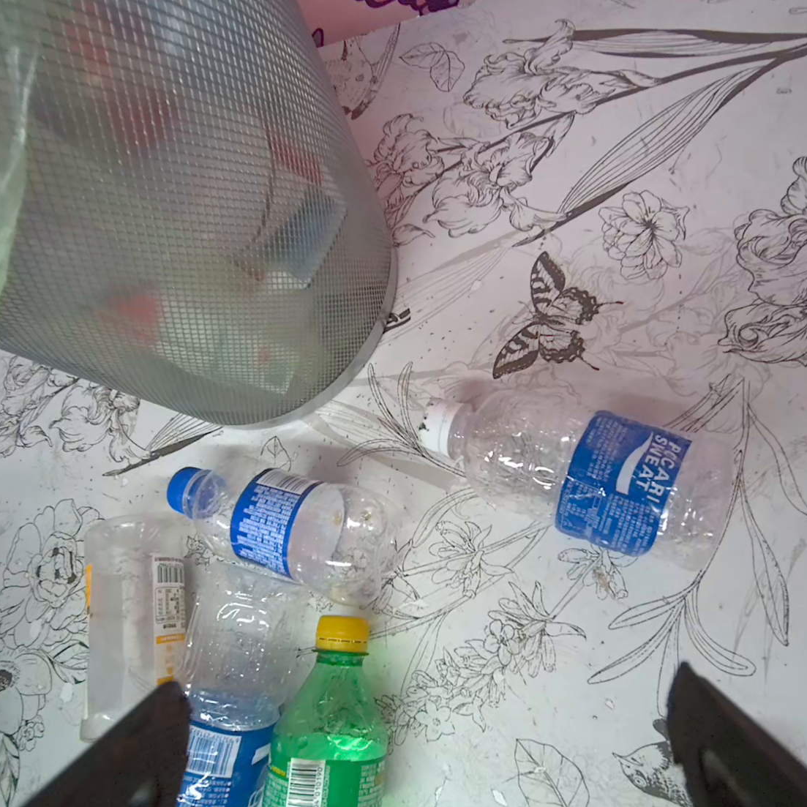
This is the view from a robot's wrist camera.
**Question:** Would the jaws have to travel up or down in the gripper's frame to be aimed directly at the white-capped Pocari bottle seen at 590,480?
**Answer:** For pointing at the white-capped Pocari bottle seen at 590,480, the required vertical shift in gripper coordinates is down.

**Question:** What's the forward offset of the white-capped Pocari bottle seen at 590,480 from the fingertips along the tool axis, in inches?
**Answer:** To be level with the white-capped Pocari bottle seen at 590,480, the gripper must still advance 5.6 inches.

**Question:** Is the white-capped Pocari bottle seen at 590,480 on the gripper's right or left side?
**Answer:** The lateral correction needed for the white-capped Pocari bottle seen at 590,480 is to the right.

